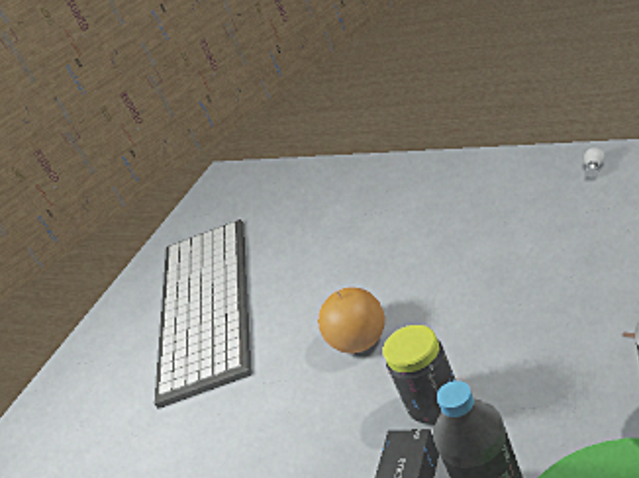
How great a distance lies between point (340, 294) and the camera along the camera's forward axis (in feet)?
3.334

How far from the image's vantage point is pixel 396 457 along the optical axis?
0.843 metres

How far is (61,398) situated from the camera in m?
1.198

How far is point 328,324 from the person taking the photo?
3.319 ft

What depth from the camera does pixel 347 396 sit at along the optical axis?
994 millimetres

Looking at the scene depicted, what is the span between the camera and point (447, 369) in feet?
2.908

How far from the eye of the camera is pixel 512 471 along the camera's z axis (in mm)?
759

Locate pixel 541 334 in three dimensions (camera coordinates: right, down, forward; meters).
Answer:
(0.254, 0.109, 0.956)

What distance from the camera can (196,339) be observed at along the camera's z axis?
1.161 meters

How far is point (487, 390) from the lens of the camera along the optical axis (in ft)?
3.019
